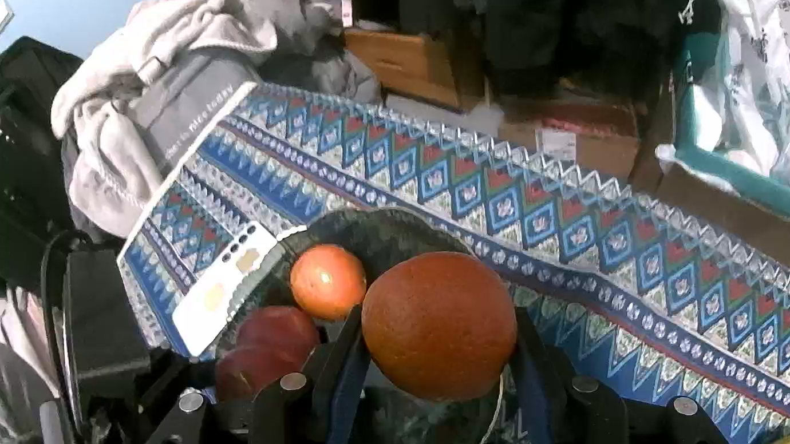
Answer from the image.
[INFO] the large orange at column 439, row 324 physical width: 4.3 cm
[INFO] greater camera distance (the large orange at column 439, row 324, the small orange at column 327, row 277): The small orange
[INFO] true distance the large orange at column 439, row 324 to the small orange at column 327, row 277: 20.1 cm
